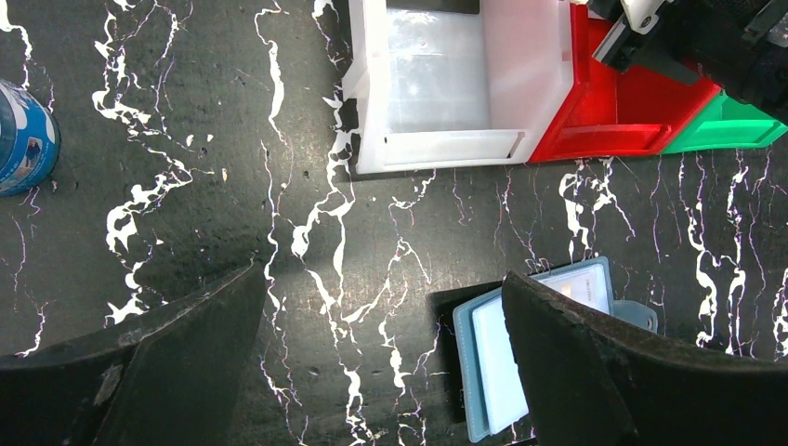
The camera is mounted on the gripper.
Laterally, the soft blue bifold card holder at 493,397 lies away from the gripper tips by 8.0 cm right.
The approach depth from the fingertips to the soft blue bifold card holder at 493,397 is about 0.8 cm.
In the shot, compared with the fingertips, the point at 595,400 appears lower.
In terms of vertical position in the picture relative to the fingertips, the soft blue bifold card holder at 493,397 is further down.
